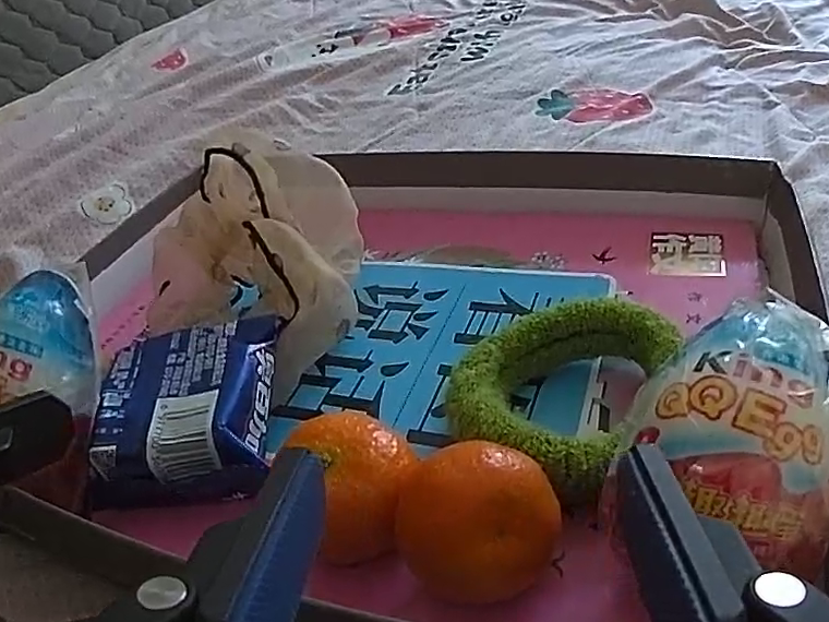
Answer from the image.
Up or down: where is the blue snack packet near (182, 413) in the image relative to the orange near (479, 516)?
up

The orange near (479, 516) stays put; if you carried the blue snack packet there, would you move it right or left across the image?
right

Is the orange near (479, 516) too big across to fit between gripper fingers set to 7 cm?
no

